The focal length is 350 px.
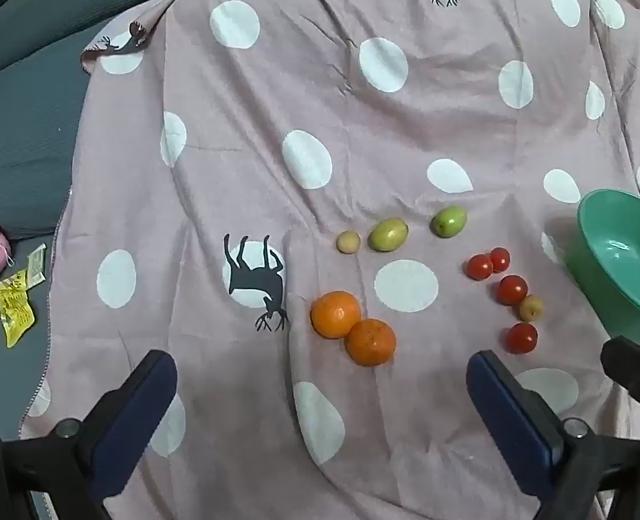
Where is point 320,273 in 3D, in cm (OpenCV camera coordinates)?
(0.0, 1.5, 38.2)

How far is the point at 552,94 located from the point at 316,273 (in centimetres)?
44.6

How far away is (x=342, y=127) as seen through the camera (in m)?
0.413

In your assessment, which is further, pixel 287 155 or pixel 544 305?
pixel 287 155

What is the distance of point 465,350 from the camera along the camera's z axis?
29.7 cm

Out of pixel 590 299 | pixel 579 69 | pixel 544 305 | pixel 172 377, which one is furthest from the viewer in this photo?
pixel 579 69

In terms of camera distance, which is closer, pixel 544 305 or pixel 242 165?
pixel 544 305

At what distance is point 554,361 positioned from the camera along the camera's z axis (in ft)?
0.849

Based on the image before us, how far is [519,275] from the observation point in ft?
1.120

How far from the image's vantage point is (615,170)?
419mm

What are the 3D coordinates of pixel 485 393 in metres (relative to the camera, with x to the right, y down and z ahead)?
(0.050, 0.041, 0.092)

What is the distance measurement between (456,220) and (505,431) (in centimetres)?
34.1

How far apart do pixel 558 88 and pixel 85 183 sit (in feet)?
2.256

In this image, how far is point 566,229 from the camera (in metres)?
0.384

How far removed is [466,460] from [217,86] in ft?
1.484

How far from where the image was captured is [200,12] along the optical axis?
0.342 m

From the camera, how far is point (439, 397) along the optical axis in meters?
0.264

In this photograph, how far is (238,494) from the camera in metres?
0.219

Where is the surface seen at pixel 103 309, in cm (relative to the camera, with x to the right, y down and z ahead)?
(-25.6, 6.0, 35.5)

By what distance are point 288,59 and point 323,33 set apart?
54 mm

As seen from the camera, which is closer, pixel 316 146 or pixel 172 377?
pixel 172 377

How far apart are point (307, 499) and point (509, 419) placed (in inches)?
7.79

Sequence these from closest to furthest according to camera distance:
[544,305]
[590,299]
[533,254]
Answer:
1. [590,299]
2. [544,305]
3. [533,254]
